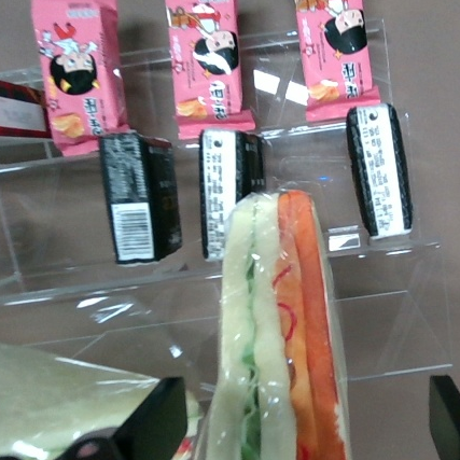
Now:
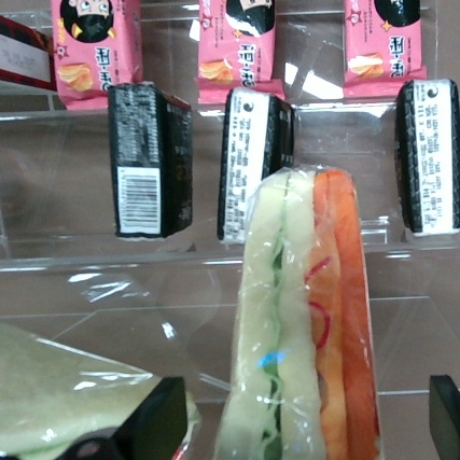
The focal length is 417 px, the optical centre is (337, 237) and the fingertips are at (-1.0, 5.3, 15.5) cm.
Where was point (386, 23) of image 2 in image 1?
[337, 52]
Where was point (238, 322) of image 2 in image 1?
[220, 325]
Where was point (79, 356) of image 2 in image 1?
[93, 369]
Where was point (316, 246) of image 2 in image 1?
[280, 257]
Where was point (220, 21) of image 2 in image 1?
[190, 64]
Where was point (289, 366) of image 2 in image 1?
[263, 356]
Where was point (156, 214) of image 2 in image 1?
[149, 242]
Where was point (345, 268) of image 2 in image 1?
[305, 273]
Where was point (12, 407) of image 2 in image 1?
[43, 414]
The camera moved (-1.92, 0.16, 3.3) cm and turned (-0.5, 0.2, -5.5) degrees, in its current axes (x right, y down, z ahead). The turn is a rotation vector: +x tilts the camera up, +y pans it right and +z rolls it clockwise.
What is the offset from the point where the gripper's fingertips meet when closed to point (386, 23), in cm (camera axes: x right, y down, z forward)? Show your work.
In image 1: (337, 52)
Lens distortion: small
With the camera's turn undone = (337, 52) rotated by (0.5, -0.2, 5.5) degrees = (354, 48)
Shift in x = 354 - 386 = -32 px
Pixels from centre = 354 - 337 = 17 px
Depth = (focal length × move right - pixels from centre × move ahead) / shift = (417 × (-1.92) - 17 × 3.3) / (-32) = (-800.64 - 56.1) / (-32) = -856.74 / (-32) = 26.8 cm
Right of the camera ≈ 3.2 cm
Down from the camera ≈ -13.9 cm
From the fingertips = (right, down, depth) - fingertips = (3.2, -13.9, 26.8) - (-1.0, 5.3, 15.5) = (4.2, -19.2, 11.3) cm
Between the fingers? no
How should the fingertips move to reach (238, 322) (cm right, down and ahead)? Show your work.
In image 1: (220, 325)
Lens distortion: small
With the camera's turn undone = (220, 325) rotated by (0.5, -0.2, 5.5) degrees = (211, 310)
Shift in x = 211 - 238 = -27 px
Pixels from centre = 211 - 337 = -126 px
Depth = (focal length × move right - pixels from centre × move ahead) / shift = (417 × (-1.92) - (-126) × 3.3) / (-27) = (-800.64 - (-415.8)) / (-27) = -384.84 / (-27) = 14.3 cm
Right of the camera = (x - centre x) × depth / focal length = (238 - 337) × 14.3 / 417 = -3.4 cm
Down from the camera = (y - centre y) × depth / focal length = (322 - 237) × 14.3 / 417 = 2.9 cm
From the fingertips = (right, down, depth) - fingertips = (-3.4, 2.9, 14.3) - (-1.0, 5.3, 15.5) = (-2.4, -2.4, -1.2) cm
Between the fingers? no
